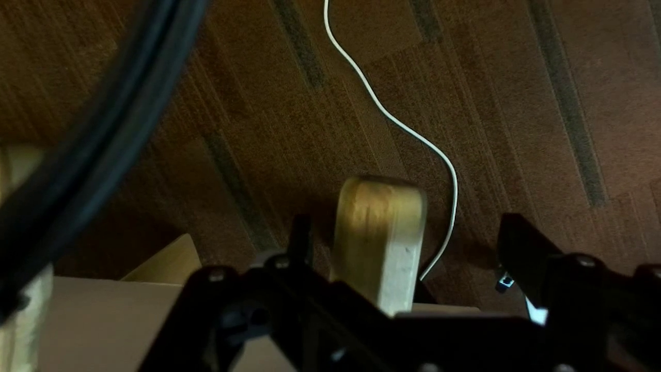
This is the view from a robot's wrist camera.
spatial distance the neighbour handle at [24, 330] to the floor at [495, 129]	41.9 inches.
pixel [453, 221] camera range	41.7 inches.
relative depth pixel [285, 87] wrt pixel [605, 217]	-6.2 inches.
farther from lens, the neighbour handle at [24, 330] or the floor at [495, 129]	The floor.
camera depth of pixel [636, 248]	44.8 inches.
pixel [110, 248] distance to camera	38.0 inches.
